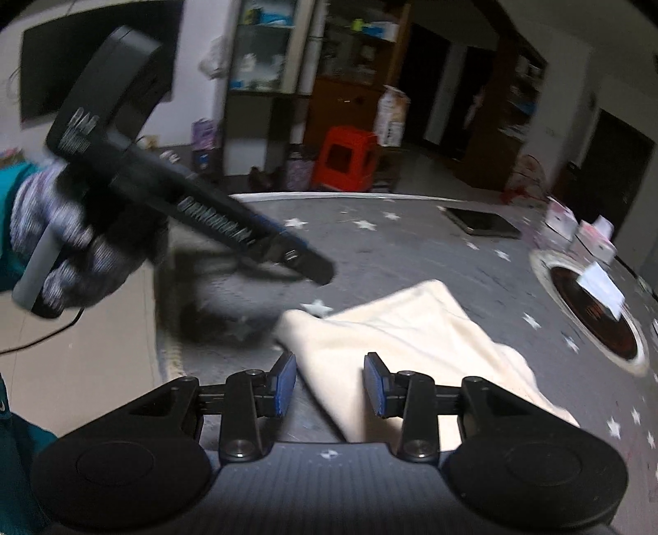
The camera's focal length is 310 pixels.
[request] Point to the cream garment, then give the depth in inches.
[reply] column 411, row 350, 8 in
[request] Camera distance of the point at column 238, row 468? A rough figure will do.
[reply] 2 in
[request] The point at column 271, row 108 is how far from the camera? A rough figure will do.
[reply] 66 in
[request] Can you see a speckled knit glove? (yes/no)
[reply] Yes
